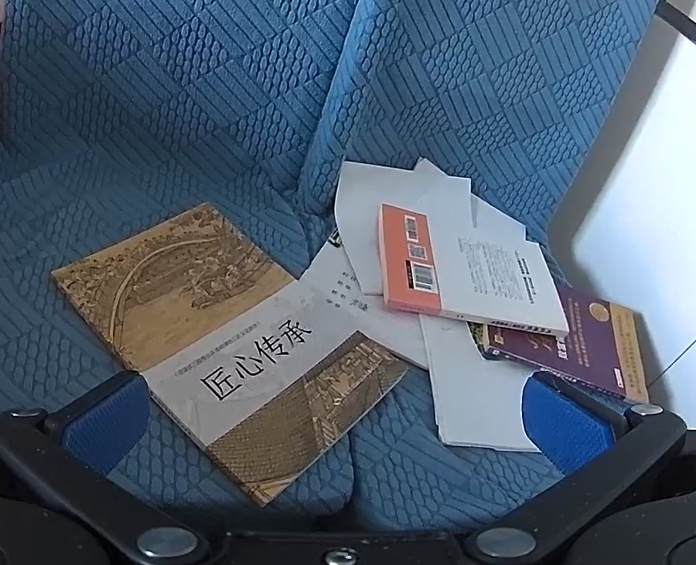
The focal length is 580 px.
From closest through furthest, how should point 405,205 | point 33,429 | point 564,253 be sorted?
point 33,429 < point 405,205 < point 564,253

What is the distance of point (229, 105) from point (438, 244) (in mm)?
271

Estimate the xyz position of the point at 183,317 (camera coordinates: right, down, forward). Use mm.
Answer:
(-137, 30, 472)

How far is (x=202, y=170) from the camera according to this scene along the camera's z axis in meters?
0.614

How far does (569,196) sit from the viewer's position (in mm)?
842

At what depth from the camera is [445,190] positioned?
698 millimetres

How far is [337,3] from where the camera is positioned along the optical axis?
51.7 centimetres

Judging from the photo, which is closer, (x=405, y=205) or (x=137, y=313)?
(x=137, y=313)

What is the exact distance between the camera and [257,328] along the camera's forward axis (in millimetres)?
492

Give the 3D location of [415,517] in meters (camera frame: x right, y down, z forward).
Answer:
(0.052, 0.180, 0.416)

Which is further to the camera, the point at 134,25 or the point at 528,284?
the point at 528,284

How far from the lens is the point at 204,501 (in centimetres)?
37.3

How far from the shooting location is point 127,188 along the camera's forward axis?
562 millimetres

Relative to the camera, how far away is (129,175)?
0.576 metres

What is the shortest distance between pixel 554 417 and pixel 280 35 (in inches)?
19.92

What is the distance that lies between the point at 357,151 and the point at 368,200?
5.7cm

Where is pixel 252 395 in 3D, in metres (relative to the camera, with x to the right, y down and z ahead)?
(-0.074, 0.088, 0.441)

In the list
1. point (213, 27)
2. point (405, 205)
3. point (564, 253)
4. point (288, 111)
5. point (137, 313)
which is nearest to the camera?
point (137, 313)

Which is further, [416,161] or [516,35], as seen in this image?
[416,161]

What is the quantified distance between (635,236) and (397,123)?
37.9 centimetres

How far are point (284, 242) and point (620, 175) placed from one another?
1.613 feet

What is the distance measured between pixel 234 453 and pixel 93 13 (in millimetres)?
425

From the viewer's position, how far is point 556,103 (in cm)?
63.5
